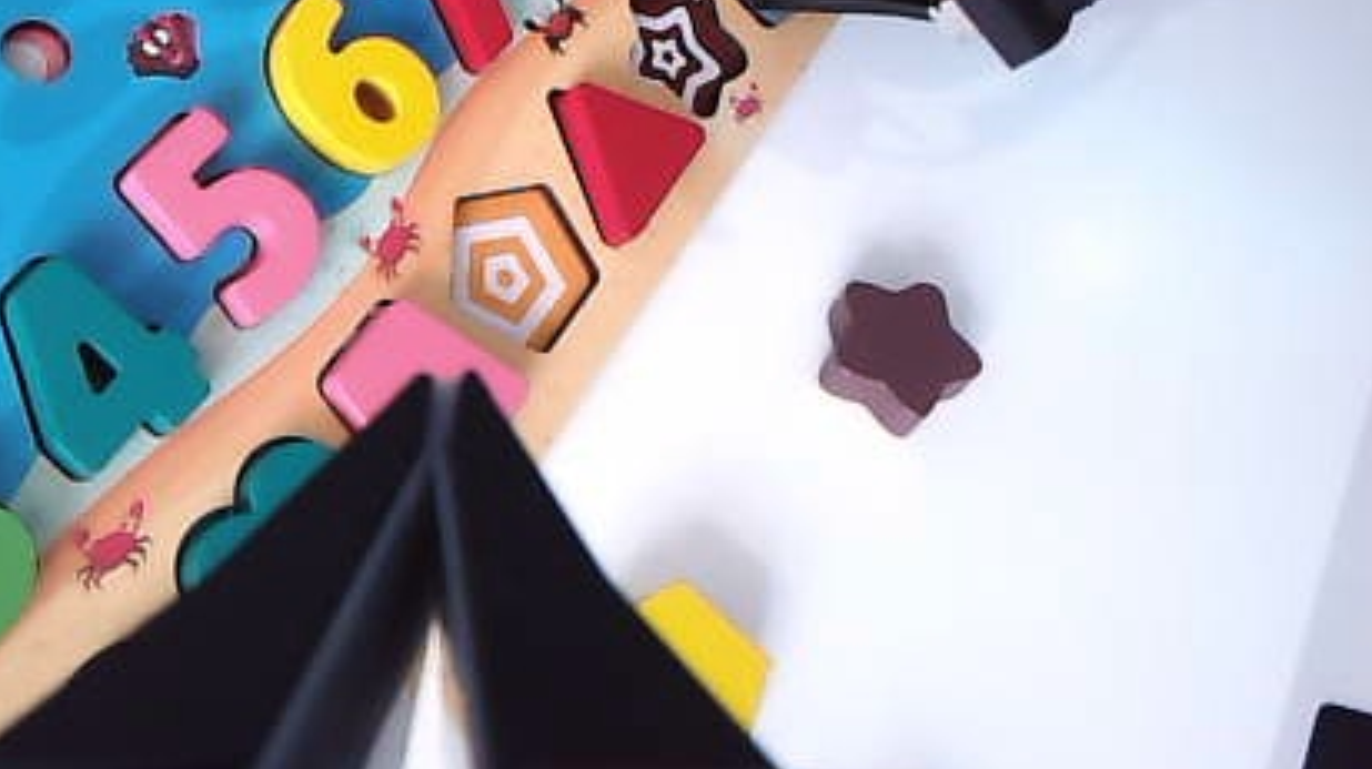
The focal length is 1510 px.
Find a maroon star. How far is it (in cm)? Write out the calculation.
Location: (904, 357)
Edge pixels: (844, 294), (934, 401)
Size in pixels = √((934 - 844)² + (401 - 294)²) = 140 px
Actual size ≈ 2.9 cm
Distance = focal length · actual size / size in pixels = 1510 · 2.9 / 140 = 31.3 cm
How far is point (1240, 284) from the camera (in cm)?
37.2
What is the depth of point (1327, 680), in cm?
35.7
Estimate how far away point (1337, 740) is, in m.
0.350
